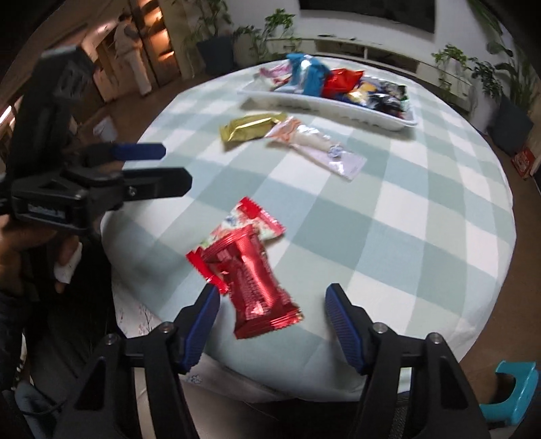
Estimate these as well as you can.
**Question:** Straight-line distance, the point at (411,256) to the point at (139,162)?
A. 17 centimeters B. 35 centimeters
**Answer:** B

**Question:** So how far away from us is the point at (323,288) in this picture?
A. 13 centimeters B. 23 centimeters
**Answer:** A

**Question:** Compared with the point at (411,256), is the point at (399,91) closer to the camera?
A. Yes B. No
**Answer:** B

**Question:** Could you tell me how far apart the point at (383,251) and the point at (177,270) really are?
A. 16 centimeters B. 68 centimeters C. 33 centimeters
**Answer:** A

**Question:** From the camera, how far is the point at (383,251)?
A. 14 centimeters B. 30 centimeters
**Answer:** A

